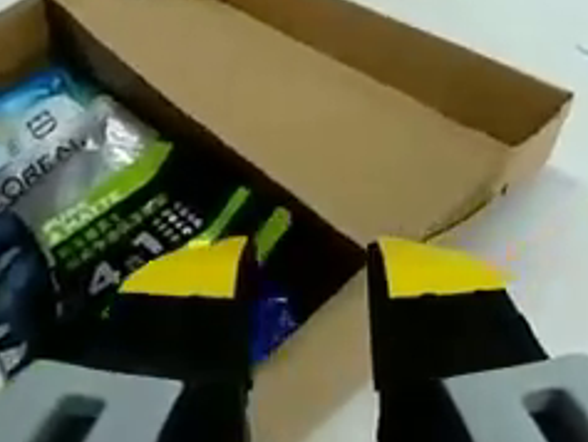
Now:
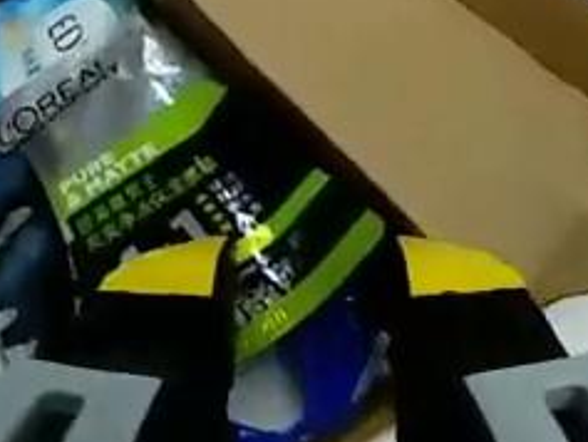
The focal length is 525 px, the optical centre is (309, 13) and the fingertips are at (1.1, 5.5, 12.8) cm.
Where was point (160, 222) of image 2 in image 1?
[125, 242]
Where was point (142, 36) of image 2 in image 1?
[106, 118]
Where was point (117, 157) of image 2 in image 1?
[90, 203]
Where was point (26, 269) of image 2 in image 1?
[16, 293]
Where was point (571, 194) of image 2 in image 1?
[463, 201]
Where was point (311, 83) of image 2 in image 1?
[246, 135]
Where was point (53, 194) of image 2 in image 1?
[38, 234]
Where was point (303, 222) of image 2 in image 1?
[232, 227]
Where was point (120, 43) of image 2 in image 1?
[87, 125]
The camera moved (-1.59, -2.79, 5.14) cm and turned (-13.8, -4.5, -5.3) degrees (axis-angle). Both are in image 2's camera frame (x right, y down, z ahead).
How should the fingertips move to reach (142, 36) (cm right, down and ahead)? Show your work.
Match in image 1: (106, 118)
Lens distortion: too large to triangulate
Estimated depth ≈ 21.8 cm
Right of the camera ≈ -7.2 cm
Down from the camera ≈ 1.0 cm
From the fingertips = (right, down, depth) - fingertips = (-7.2, 1.0, 21.8) - (1.1, 5.5, 12.8) = (-8.3, -4.5, 9.0) cm
Between the fingers? no
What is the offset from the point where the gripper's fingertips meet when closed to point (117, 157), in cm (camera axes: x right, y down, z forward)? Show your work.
Match in image 1: (90, 203)
Lens distortion: too large to triangulate
Estimated depth ≈ 17.0 cm
Right of the camera ≈ -6.7 cm
Down from the camera ≈ 5.0 cm
From the fingertips = (right, down, depth) - fingertips = (-6.7, 5.0, 17.0) - (1.1, 5.5, 12.8) = (-7.8, -0.5, 4.2) cm
Between the fingers? no
